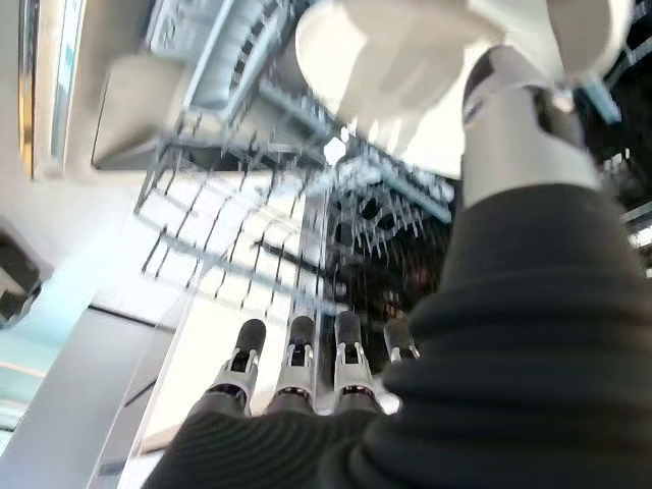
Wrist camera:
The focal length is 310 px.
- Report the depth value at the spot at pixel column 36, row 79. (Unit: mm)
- 301 millimetres.
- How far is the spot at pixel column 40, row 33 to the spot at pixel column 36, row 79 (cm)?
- 5.1 centimetres.
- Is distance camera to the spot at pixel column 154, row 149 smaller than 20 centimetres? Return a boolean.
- False
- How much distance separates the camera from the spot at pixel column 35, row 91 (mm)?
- 309 millimetres.
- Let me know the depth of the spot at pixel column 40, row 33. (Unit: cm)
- 26.9 centimetres.
